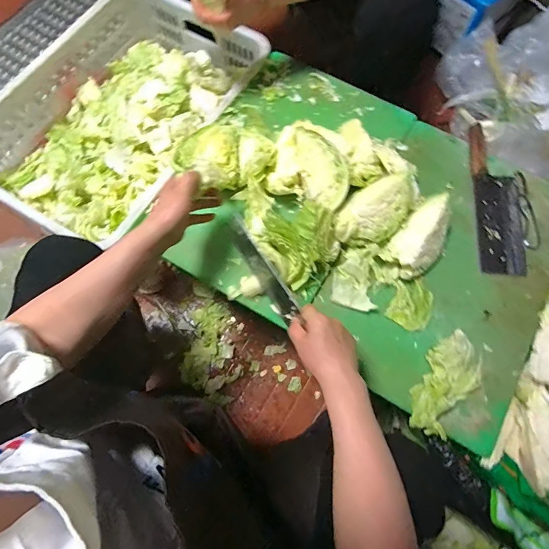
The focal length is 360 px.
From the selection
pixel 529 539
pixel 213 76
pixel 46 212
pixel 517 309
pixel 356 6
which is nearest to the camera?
pixel 529 539

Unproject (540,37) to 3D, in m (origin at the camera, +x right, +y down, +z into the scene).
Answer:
(0.744, -0.662, 0.995)

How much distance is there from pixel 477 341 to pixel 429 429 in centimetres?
18.0

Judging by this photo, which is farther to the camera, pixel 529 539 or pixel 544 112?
pixel 544 112

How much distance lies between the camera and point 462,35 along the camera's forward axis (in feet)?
3.711

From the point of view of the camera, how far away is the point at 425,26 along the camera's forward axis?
45.74 inches

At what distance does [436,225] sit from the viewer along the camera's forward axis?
0.622m

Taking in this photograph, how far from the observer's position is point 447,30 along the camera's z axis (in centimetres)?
114.8

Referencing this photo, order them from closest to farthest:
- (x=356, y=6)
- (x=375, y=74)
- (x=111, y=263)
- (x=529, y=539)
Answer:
(x=111, y=263) → (x=529, y=539) → (x=356, y=6) → (x=375, y=74)

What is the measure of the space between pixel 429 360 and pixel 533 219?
36.2 cm

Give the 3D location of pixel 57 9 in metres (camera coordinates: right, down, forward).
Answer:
(-0.784, -0.958, 1.310)

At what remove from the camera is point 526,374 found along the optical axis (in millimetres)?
649

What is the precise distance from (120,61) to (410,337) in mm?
952

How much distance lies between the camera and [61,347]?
40.6 centimetres

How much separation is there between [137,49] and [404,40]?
0.854m

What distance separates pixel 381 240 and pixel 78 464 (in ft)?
1.854

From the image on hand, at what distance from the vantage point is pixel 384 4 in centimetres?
111.9

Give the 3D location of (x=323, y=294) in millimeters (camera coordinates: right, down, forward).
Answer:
(89, 37, 660)

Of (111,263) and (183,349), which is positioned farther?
(183,349)

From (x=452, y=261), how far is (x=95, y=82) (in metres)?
0.939

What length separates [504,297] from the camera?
0.658m

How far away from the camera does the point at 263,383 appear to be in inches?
35.68

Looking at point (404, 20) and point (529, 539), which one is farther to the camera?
point (404, 20)
